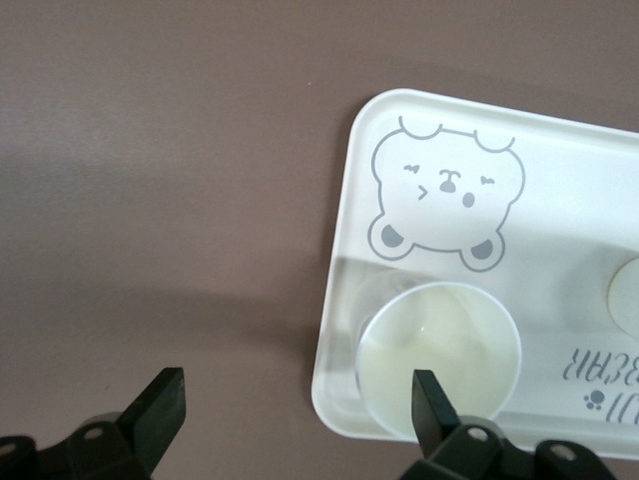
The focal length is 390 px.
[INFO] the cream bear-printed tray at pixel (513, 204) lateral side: right
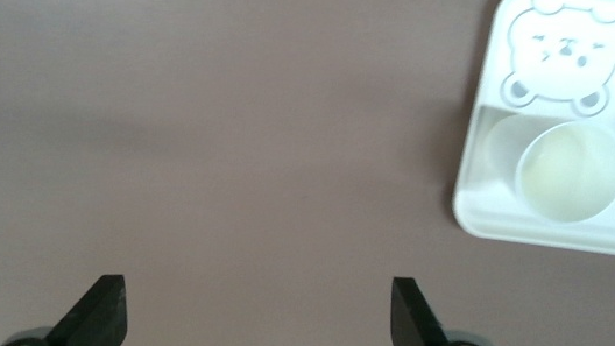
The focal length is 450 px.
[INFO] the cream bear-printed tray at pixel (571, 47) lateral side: right
